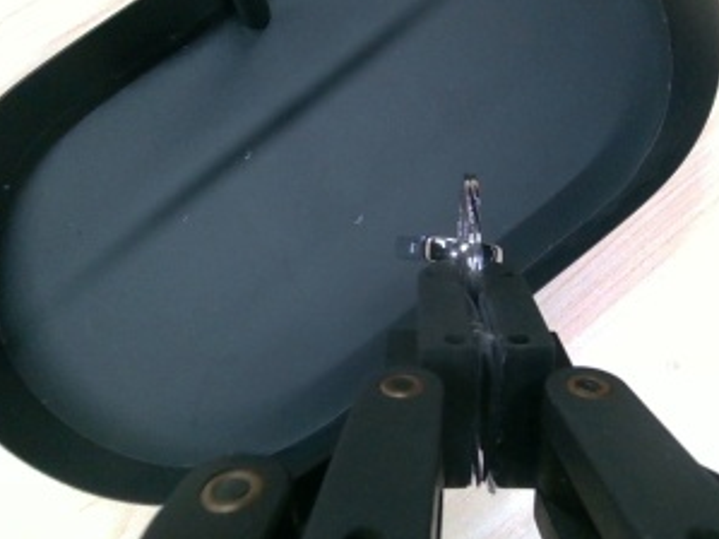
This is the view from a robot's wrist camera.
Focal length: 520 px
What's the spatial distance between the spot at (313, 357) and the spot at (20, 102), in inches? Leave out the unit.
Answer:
5.1
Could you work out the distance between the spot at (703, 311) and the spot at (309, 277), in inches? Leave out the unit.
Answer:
6.7
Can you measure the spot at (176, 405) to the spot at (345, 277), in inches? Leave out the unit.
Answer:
3.1
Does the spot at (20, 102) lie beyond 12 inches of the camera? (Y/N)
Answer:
N
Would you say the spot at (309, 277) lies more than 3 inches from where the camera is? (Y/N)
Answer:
Y
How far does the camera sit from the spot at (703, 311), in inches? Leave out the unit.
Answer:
8.4
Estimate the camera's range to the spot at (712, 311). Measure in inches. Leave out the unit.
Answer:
8.4
